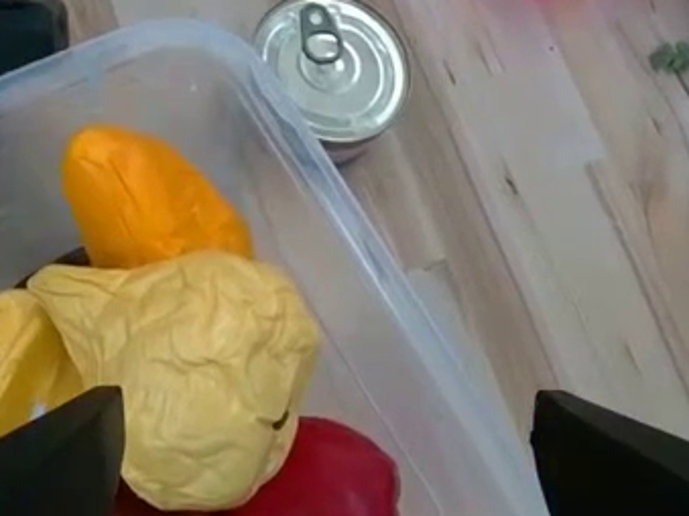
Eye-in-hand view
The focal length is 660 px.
Distance and direction, both horizontal and vertical, from the gripper's aim to the orange pepper seen at column 149, row 196 (m)? Return JSON. Use signs: + is right and down.
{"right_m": -0.046, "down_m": -0.016}
Using the camera on my hand, how far up or down is the red pepper seen at column 318, row 514 from where I point (m)? Return JSON. Use signs: + is down.
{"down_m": 0.074}
Give me the fingertip distance to the yellow pepper seen at column 196, row 382. I need it in m. Return JSON.
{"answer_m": 0.066}
